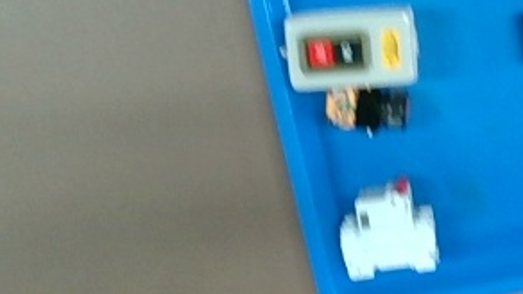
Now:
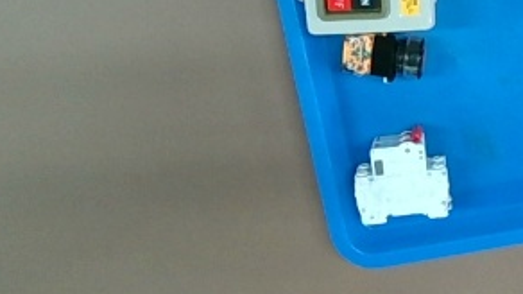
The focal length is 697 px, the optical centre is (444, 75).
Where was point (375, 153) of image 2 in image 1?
[360, 205]
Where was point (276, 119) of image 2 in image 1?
[263, 172]
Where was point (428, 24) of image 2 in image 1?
[411, 77]
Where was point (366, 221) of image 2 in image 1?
[353, 275]
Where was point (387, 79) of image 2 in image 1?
[372, 132]
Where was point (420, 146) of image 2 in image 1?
[405, 196]
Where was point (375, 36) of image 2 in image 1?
[358, 90]
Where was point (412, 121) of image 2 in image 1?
[398, 171]
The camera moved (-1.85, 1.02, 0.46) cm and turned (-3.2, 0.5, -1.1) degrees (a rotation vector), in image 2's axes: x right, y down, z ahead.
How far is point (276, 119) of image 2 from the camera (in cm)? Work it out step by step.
Match in image 1: (263, 172)
Lens distortion: small
Corrected for the turn = (263, 172) rotated by (3.2, -0.5, 1.1) degrees = (256, 129)
Parallax in x = 256 - 276 = -20 px
Pixels from centre = 256 - 444 = -188 px
Depth = (focal length * move right - pixels from centre * move ahead) / parallax = (697 * (-1.85) - (-188) * 0.46) / (-20) = (-1289.45 - (-86.48)) / (-20) = -1202.97 / (-20) = 60.1 cm
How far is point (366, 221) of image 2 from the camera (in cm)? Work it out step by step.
Match in image 1: (353, 275)
Lens distortion: small
Corrected for the turn = (353, 275) rotated by (3.2, -0.5, 1.1) degrees = (345, 232)
Parallax in x = 345 - 366 = -21 px
Pixels from centre = 345 - 444 = -99 px
Depth = (focal length * move right - pixels from centre * move ahead) / parallax = (697 * (-1.85) - (-99) * 0.46) / (-21) = (-1289.45 - (-45.54)) / (-21) = -1243.91 / (-21) = 59.2 cm
